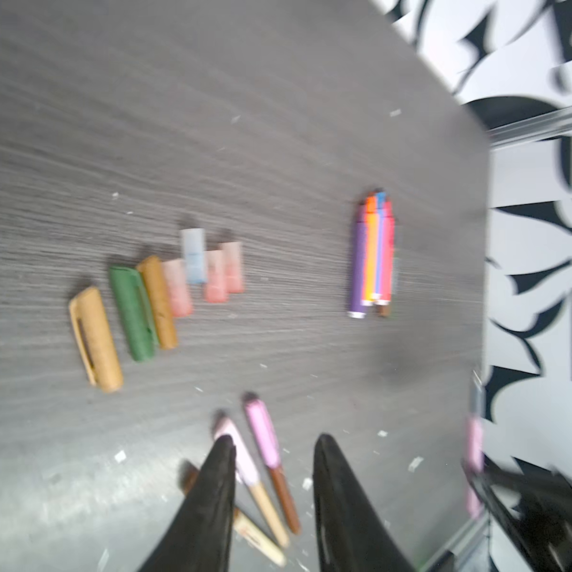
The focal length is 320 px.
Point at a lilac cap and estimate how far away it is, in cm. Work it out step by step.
Location: (259, 420)
Edge pixels: (252, 399), (276, 467)
Span in pixels = √((276 − 252)² + (467 − 399)²) = 72 px
Physical span ≈ 6.4 cm
Depth = focal length × physical span ÷ span in pixels = 320 × 6.4 ÷ 72 = 28.4 cm
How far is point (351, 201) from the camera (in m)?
0.36
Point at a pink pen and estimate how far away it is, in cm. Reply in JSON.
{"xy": [247, 469], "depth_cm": 25.6}
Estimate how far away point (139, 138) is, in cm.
21.2
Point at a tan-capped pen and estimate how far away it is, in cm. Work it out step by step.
Location: (87, 311)
Edge pixels: (81, 292), (108, 391)
Span in pixels = √((108 − 81)² + (391 − 292)²) = 103 px
Physical span ≈ 5.8 cm
Depth = focal length × physical span ÷ span in pixels = 320 × 5.8 ÷ 103 = 18.0 cm
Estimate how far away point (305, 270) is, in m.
0.31
